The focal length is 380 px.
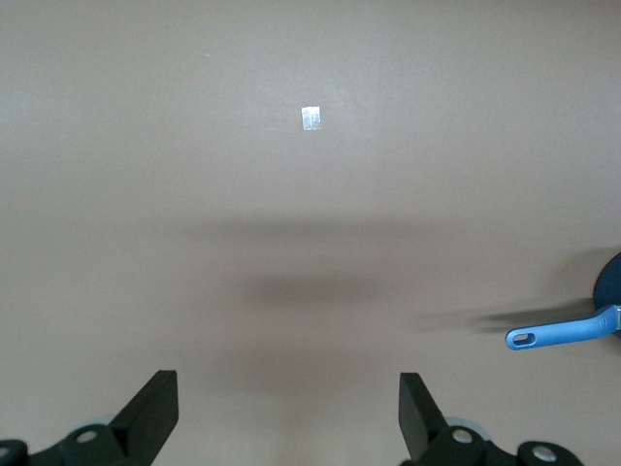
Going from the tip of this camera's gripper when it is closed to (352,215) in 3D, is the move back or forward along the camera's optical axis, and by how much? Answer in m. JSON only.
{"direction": "forward", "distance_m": 0.382}

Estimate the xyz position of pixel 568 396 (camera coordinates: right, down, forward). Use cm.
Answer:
(41.1, 25.8, 60.2)

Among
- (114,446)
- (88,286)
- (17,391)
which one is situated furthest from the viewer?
(17,391)

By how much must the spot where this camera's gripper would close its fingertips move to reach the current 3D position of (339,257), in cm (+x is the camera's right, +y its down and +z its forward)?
(4.8, -3.2, 39.6)

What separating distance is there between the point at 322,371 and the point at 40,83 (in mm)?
585

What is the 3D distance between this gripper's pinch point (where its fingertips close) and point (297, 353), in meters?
0.447

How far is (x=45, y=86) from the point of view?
0.515 m

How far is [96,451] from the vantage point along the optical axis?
9.7 centimetres

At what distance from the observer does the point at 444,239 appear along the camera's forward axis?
21.74 inches

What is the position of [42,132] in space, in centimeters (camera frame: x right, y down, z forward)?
(-38.4, -14.8, 52.8)

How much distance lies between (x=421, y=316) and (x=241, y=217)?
0.312 m

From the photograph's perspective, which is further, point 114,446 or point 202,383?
point 202,383

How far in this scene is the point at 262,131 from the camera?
52.4 centimetres

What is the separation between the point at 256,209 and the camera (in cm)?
54.6

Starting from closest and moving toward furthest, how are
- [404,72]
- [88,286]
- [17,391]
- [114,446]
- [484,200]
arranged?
[114,446]
[404,72]
[484,200]
[88,286]
[17,391]

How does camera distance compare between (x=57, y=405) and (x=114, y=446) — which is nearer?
(x=114, y=446)

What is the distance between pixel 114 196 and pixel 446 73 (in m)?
0.500

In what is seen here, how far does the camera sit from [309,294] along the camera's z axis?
57.3 cm

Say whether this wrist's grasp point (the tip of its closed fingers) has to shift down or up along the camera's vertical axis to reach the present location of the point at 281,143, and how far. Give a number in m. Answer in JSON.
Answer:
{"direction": "up", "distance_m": 0.194}

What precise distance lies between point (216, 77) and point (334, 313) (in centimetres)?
37.9

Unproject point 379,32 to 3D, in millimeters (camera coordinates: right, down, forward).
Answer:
(88, -271, 495)

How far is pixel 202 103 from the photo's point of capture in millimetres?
517

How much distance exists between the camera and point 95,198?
0.547m

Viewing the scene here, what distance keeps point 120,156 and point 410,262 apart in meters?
0.448

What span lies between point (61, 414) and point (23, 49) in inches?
22.16

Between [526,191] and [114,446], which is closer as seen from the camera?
[114,446]

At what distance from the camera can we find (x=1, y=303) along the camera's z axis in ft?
1.915
